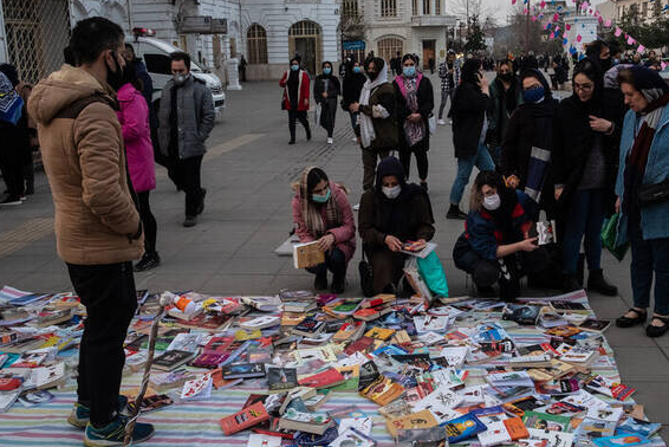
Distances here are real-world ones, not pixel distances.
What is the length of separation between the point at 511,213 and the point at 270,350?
2232 mm

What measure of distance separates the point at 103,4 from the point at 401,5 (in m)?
35.1

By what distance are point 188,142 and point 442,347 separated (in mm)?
4346

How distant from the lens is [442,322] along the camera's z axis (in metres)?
4.92

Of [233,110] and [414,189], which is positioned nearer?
[414,189]

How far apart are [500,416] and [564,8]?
5105 cm

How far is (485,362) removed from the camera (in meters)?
4.32

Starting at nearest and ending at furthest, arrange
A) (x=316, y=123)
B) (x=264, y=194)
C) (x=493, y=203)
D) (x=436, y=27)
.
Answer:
(x=493, y=203) < (x=264, y=194) < (x=316, y=123) < (x=436, y=27)

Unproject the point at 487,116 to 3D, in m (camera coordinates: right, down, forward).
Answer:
(2.02, -1.41, 8.69)

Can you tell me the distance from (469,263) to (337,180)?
525cm

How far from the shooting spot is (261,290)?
233 inches

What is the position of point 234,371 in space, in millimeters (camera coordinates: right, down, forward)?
(-646, 960, 4341)

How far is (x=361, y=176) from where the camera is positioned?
10705 mm

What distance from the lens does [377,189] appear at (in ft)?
18.3

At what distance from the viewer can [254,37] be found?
4019cm

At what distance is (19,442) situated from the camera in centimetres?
362

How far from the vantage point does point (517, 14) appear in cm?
6639

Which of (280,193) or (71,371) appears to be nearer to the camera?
(71,371)

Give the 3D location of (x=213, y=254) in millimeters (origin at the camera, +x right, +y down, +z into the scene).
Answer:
(-1262, 325, 6961)

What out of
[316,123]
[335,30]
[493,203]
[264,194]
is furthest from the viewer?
[335,30]

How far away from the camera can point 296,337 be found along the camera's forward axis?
484 cm

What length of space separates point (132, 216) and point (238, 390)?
1406mm

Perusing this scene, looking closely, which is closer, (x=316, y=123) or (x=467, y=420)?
(x=467, y=420)
